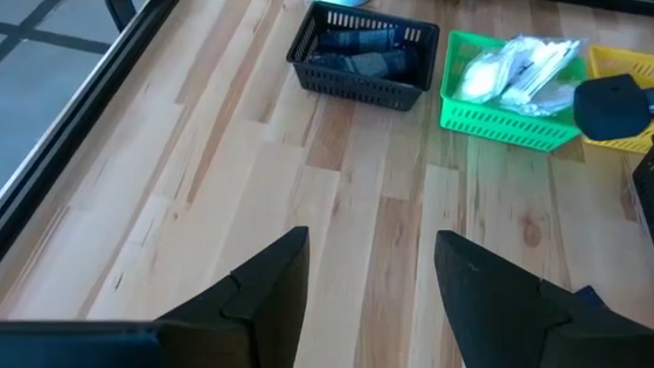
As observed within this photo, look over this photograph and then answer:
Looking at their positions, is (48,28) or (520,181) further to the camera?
(48,28)

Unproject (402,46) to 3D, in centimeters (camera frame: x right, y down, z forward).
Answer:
(9.3, -16.9, 46.1)

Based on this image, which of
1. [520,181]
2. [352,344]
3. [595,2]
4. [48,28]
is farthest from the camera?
[48,28]

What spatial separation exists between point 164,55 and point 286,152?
0.218 m

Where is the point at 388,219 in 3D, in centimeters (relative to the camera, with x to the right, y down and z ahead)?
(6.0, 3.4, 37.0)

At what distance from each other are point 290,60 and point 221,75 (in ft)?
0.355

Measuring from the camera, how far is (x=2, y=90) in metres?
1.599

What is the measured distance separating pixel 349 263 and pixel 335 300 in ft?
0.120

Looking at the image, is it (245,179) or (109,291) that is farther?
(245,179)

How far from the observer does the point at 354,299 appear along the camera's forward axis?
32.9cm

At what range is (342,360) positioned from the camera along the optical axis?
0.303m

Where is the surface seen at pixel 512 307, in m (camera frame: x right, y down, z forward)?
(0.033, 0.022, 0.067)

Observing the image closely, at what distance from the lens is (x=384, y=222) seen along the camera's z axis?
0.368m

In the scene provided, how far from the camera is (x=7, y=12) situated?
1.871 meters

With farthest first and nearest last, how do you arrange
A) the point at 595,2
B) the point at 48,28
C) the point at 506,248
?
1. the point at 48,28
2. the point at 595,2
3. the point at 506,248

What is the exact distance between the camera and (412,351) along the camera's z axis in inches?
12.11

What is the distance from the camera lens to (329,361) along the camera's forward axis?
30.3cm

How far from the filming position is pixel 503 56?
375mm

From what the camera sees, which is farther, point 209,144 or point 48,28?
point 48,28

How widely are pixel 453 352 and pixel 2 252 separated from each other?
15.78 inches

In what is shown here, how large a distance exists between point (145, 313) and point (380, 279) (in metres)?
0.202

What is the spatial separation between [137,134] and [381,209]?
0.274m

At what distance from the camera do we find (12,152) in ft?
4.706
